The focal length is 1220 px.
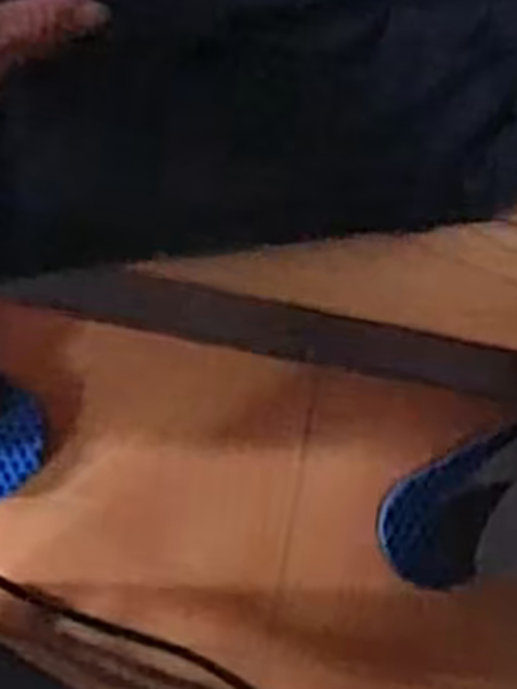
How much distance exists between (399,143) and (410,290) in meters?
0.056

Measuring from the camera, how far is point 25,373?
2.702 ft

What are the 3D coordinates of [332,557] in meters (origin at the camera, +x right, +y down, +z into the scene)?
(0.051, 0.146, 0.828)

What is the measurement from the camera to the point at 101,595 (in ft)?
2.702

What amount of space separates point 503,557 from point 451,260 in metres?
0.354

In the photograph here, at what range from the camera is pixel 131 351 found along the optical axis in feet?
2.767

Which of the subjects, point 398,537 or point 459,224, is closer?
point 459,224

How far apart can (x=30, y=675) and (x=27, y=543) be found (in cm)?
37.5

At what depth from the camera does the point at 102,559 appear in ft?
2.710

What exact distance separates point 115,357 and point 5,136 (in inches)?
15.29

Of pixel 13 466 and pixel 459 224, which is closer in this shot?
pixel 459 224

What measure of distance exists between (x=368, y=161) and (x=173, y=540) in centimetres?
42.9

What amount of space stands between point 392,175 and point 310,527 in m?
0.412

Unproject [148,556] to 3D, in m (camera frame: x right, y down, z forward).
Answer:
(-0.075, 0.145, 0.831)

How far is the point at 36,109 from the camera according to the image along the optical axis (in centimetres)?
46.5

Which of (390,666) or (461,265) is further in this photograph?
(390,666)

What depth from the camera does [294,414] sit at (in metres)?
0.848

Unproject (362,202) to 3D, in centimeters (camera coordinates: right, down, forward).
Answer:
(4.0, -5.5, 47.2)

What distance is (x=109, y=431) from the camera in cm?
83.8

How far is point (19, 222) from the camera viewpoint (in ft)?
1.507

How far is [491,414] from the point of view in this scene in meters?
0.808
